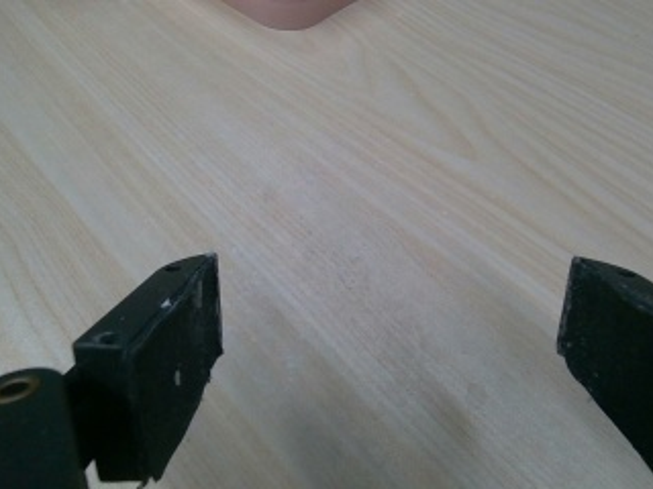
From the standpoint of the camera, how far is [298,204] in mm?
162

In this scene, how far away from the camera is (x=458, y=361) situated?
134 millimetres

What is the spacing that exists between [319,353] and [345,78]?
0.127 metres

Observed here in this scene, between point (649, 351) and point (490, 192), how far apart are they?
0.106 m

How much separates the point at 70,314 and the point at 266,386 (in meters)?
0.064

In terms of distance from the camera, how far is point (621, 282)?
0.260ft

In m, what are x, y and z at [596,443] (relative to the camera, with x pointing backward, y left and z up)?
(-0.123, -0.077, -0.057)

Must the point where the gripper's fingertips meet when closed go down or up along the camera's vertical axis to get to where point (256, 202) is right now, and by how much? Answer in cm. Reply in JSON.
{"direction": "up", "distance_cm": 2.2}

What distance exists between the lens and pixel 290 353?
13.3cm

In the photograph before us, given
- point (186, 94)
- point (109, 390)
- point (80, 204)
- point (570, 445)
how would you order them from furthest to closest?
point (186, 94), point (80, 204), point (570, 445), point (109, 390)

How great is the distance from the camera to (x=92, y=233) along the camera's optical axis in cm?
15.2

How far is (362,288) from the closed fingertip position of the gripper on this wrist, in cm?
3.5

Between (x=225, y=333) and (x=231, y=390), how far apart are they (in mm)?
17

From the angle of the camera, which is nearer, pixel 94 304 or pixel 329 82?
pixel 94 304

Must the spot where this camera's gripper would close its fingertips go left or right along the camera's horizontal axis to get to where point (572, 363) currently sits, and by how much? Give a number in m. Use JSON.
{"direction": "right", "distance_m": 0.038}

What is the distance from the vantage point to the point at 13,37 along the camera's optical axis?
201 millimetres

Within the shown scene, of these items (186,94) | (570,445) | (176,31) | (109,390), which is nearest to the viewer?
(109,390)

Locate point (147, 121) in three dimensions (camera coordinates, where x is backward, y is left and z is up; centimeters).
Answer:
(-18.0, 7.1, 4.9)

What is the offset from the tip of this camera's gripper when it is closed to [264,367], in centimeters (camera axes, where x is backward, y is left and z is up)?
(-1.9, 3.2, -3.0)

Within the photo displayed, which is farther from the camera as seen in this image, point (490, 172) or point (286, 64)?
point (286, 64)

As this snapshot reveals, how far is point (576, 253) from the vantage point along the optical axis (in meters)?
0.156

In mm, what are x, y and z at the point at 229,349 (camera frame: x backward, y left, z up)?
(-133, 29, -31)

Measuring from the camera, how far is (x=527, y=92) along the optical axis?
0.201 metres

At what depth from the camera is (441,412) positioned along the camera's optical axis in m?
0.126

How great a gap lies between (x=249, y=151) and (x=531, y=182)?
0.367 ft

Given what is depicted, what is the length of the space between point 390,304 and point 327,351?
2.6 centimetres

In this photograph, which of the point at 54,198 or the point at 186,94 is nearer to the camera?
the point at 54,198
